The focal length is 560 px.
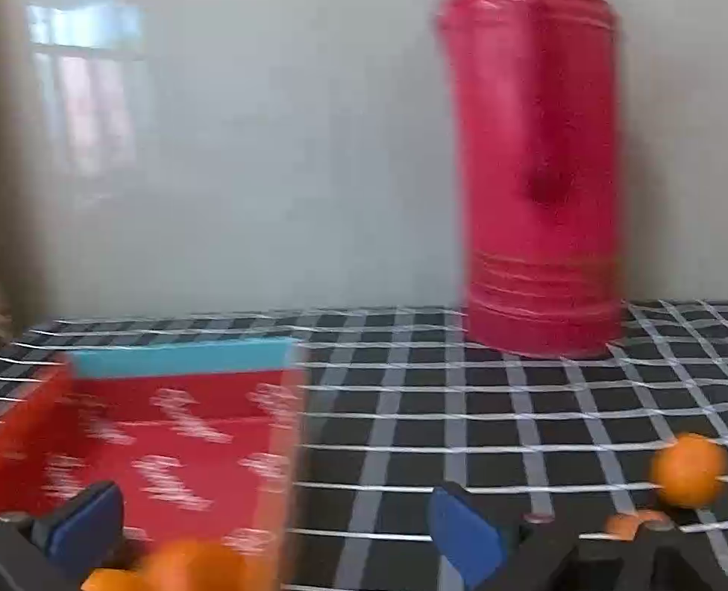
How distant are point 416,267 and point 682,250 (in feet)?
0.969

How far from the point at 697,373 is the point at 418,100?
35.2 cm

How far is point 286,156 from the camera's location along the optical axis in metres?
0.554

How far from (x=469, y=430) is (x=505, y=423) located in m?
0.025

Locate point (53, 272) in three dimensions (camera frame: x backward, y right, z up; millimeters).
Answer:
(-622, -388, 37)

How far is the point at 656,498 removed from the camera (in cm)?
25.2

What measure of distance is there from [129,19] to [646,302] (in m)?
0.630

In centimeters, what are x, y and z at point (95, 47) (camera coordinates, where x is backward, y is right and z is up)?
(-53.9, -29.4, 29.6)

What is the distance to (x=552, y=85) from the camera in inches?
14.16

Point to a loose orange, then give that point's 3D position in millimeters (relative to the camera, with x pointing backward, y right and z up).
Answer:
(688,468), at (-230, 163, -78)

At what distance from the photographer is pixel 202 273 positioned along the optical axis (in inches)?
23.62

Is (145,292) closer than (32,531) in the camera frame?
No

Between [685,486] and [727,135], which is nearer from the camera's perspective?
[685,486]

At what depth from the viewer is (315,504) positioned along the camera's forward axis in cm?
27.5

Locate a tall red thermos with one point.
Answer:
(538, 149)

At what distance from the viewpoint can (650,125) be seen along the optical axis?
49.7cm

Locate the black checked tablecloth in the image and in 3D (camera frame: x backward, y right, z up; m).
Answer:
(441, 417), at (-0.352, 0.052, -0.078)

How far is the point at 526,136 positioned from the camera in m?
0.358

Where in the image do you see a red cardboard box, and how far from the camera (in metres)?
(159, 440), 0.335 metres

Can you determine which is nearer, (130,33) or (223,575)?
(223,575)

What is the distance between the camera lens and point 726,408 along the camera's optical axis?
324 millimetres
